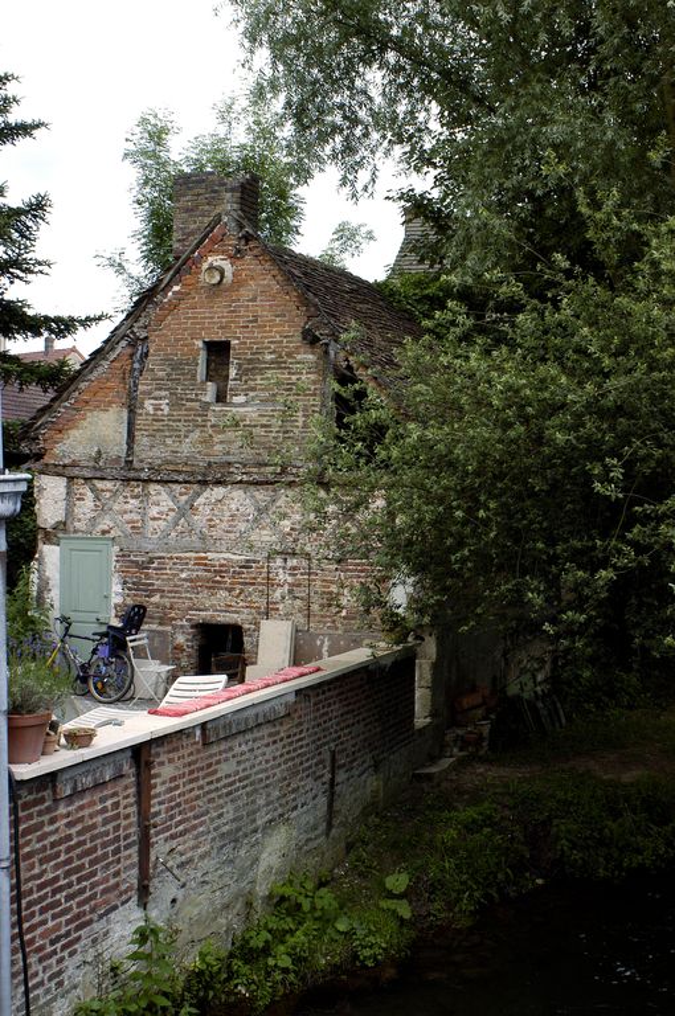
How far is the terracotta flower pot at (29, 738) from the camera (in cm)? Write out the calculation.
Edges: (29, 714), (29, 763)
Physical size ≈ 28.5 cm
Size in pixels = 763 - 714 = 49 px
Focal length ≈ 1080 px
Distance from the camera = focal length × physical size / size in pixels = 1080 × 28.5 / 49 = 628.2 cm
